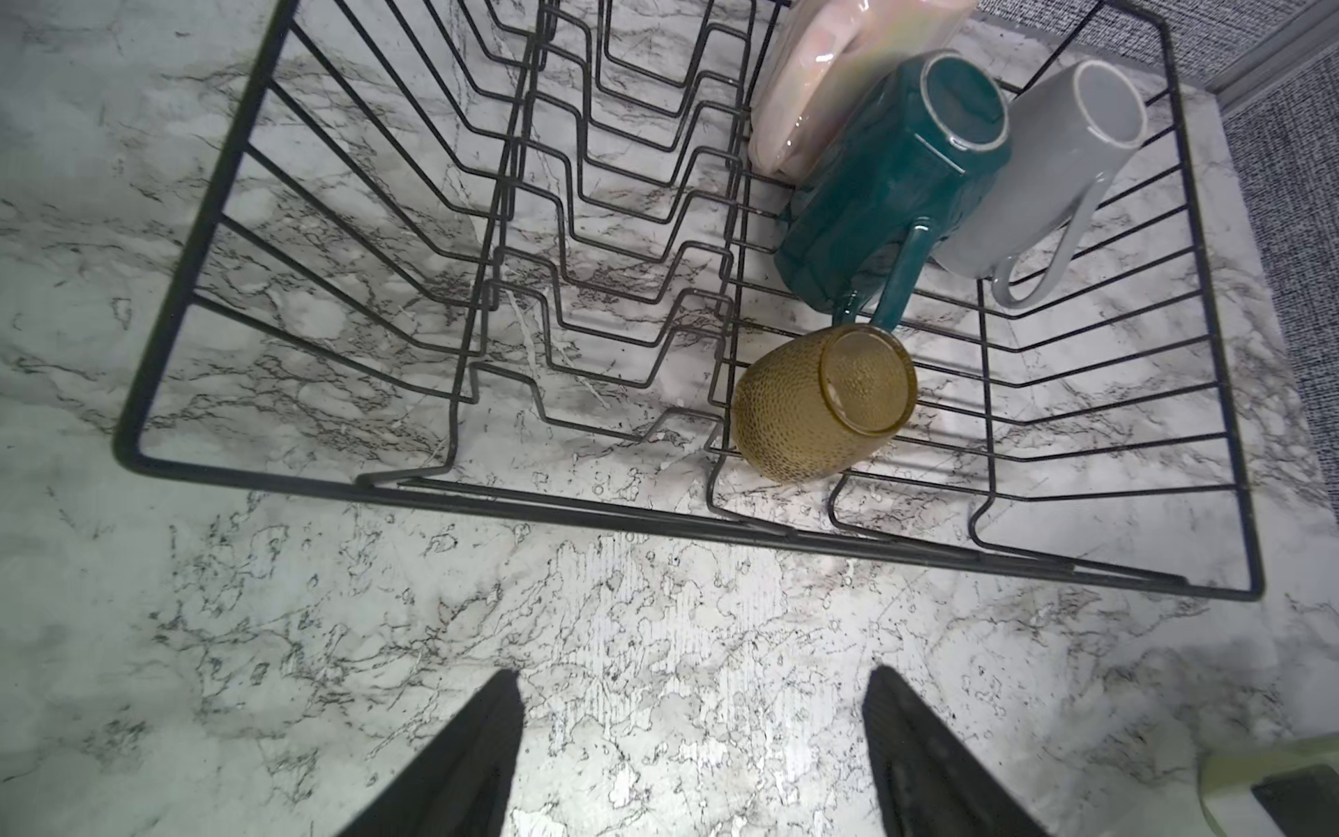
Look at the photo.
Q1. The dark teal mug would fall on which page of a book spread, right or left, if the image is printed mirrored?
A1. left

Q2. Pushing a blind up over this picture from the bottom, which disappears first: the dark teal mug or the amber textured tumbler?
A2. the amber textured tumbler

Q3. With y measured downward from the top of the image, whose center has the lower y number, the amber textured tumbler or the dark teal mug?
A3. the dark teal mug

